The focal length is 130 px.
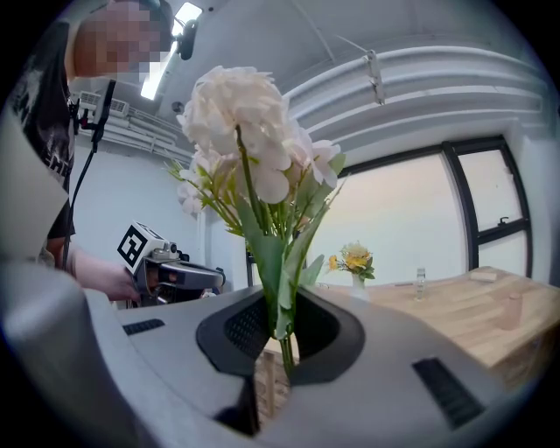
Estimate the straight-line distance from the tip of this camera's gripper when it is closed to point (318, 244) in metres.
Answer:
1.271

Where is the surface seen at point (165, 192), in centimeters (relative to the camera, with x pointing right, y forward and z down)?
(-191.2, 175.4, -47.6)

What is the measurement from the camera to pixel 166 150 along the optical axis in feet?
4.918

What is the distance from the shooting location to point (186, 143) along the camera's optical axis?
1.786 meters

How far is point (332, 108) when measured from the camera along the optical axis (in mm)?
683

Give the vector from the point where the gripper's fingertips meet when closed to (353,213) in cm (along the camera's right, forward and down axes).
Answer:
(65.8, 100.8, -13.1)

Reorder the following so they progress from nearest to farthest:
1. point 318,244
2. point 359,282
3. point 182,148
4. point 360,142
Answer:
point 359,282 < point 360,142 < point 318,244 < point 182,148

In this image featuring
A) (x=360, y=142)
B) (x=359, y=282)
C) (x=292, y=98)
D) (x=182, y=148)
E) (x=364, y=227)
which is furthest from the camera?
(x=182, y=148)

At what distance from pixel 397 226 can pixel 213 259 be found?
7.734 feet

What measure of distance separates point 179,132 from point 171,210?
1313mm

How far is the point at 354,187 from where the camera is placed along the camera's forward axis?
1.116 metres

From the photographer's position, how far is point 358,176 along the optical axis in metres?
1.097

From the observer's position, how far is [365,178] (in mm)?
1058

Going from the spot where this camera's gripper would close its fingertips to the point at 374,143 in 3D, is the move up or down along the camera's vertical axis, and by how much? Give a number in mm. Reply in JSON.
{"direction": "up", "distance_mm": 610}

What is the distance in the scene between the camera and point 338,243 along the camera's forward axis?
3.864 ft

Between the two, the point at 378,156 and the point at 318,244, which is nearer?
the point at 378,156

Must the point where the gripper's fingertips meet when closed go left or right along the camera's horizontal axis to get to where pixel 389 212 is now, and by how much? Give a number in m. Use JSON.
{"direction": "right", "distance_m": 0.906}

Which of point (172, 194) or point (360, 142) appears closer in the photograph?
point (360, 142)

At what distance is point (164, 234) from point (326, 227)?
2.327m

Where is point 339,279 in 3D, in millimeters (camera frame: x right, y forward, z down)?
(545, 1134, 548)

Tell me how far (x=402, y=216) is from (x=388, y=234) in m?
0.195

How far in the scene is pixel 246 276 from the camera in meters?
1.774

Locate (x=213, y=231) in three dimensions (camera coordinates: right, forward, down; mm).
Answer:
(-1120, 2023, 161)

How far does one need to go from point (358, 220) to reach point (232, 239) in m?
1.495

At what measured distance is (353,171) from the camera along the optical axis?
3.553 feet

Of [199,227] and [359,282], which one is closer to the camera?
[359,282]

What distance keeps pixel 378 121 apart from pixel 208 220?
249.1cm
